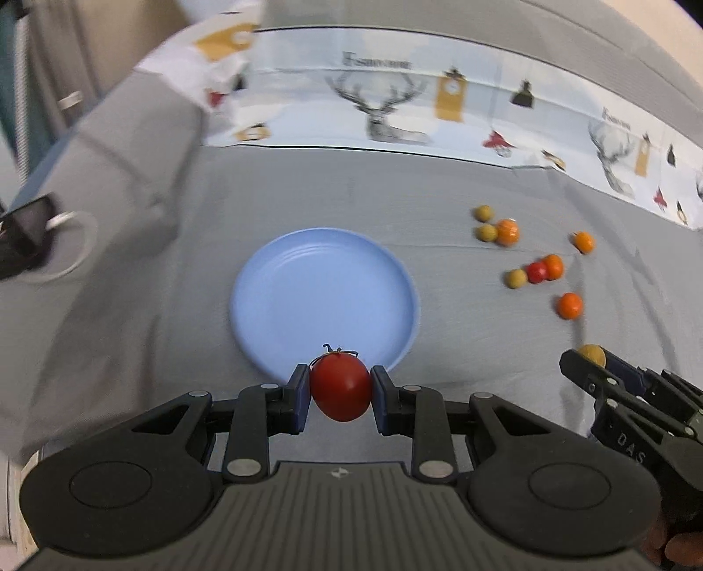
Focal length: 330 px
The photo places the point at (324, 174) at a depth of 18.9 inches.
Of the point at (108, 110) and the point at (332, 216), the shallower in depth is the point at (108, 110).
The estimated depth of the point at (604, 221) from the camera is 19.0 inches.
The Euclidean distance from the point at (108, 110) to the point at (289, 359) measures 14.2 inches.
